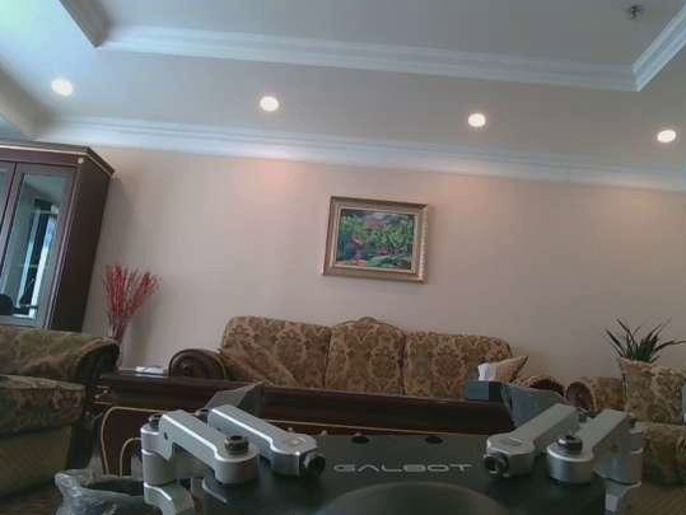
Of the two, the spot at pixel (73, 431) and the spot at pixel (153, 275), the one nearest the camera is the spot at pixel (73, 431).
The photo places the spot at pixel (152, 192) at a depth of 13.3 feet.
Relative to the camera, the spot at pixel (668, 284) sits at a depth of 12.5 feet.
The spot at pixel (308, 239) is at a depth of 13.0 feet.
The camera sees the spot at pixel (317, 140) at a depth of 13.6 feet.
The camera is separated from the spot at pixel (145, 108) by 13.1 feet.
